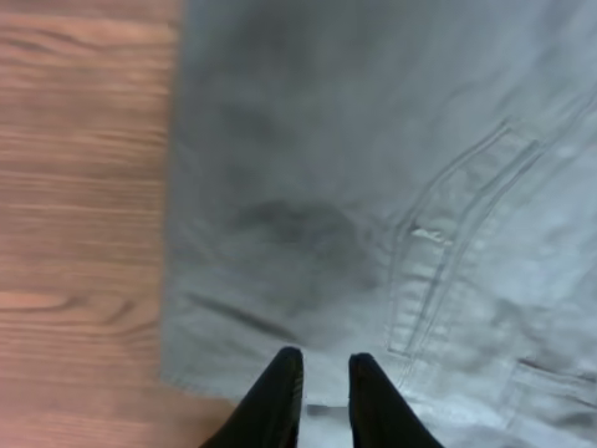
closer to camera (the surface at column 498, row 56 vs the shorts at column 428, row 187): The surface at column 498, row 56.
distance from camera to the surface at column 144, row 391: 31.0 centimeters.
the surface at column 307, row 20 z-depth: 17.8 centimeters.
camera-to-surface at column 167, row 327 distance: 27.4 centimeters.
distance from the surface at column 9, row 196 to the shorts at column 428, row 187: 23.5 centimeters.
nearer item, the surface at column 9, row 196 vs the surface at column 179, row 356: The surface at column 9, row 196.
range the surface at column 167, row 327 to the surface at column 179, row 356: 2.6 centimeters.
